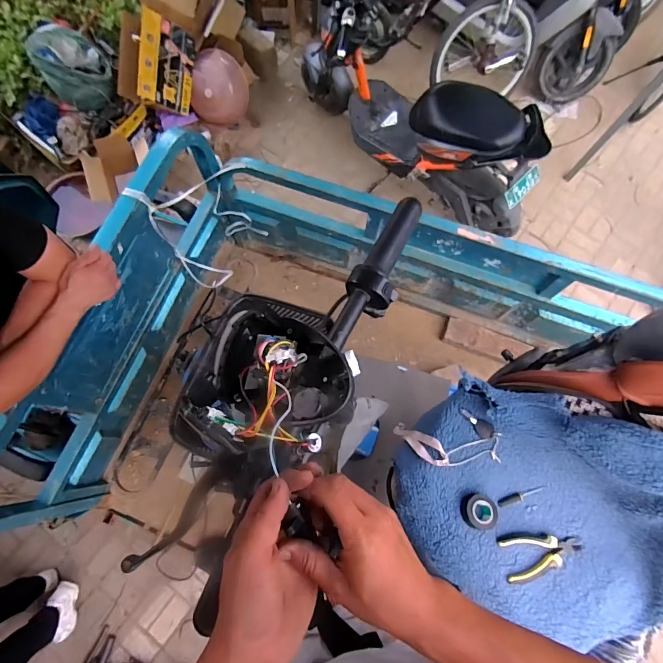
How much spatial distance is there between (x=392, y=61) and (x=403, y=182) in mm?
925

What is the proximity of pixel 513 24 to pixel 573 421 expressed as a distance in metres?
2.29

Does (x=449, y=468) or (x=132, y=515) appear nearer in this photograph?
(x=449, y=468)

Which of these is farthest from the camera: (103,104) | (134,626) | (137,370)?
(103,104)

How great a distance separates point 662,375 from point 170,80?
2.34 m

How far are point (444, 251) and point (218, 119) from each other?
1733 mm

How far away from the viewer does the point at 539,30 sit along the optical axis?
2069 mm

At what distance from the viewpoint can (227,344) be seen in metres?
0.38

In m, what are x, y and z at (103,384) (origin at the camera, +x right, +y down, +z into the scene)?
(-0.615, 0.142, 0.974)

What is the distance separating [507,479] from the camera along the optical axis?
738 millimetres

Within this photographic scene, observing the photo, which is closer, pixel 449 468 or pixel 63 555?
pixel 449 468

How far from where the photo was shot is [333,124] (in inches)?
91.57

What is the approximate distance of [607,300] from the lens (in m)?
2.17

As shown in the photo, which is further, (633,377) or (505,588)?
(505,588)

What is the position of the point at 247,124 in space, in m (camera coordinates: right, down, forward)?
(-0.517, -1.253, 2.303)

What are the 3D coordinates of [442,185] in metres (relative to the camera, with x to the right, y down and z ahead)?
(0.546, -0.724, 1.942)

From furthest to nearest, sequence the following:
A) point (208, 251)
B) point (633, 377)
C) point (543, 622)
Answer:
point (208, 251) > point (543, 622) > point (633, 377)

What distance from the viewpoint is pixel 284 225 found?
130.9 cm

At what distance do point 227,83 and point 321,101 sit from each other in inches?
20.71

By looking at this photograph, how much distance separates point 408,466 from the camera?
723mm

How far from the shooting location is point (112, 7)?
2.03 metres

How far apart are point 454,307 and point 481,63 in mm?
1580

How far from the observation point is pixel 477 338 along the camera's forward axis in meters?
1.37
